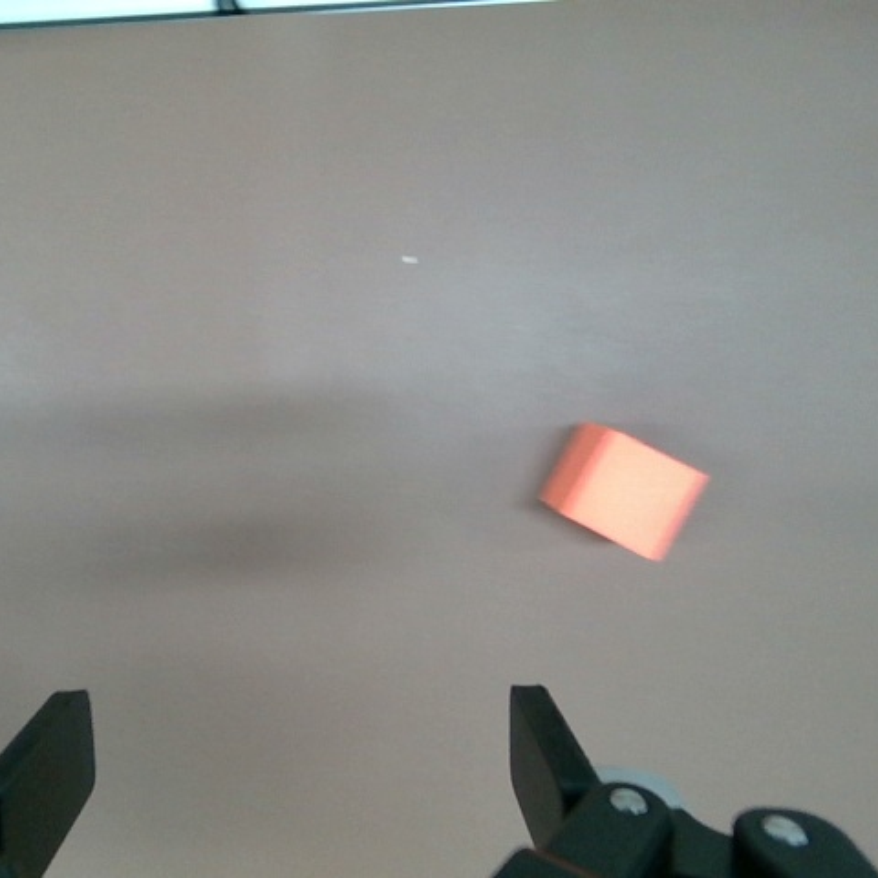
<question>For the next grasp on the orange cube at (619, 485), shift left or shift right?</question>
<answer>It's right for the orange cube at (619, 485).</answer>
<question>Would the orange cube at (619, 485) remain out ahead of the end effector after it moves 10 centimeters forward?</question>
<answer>Yes.</answer>
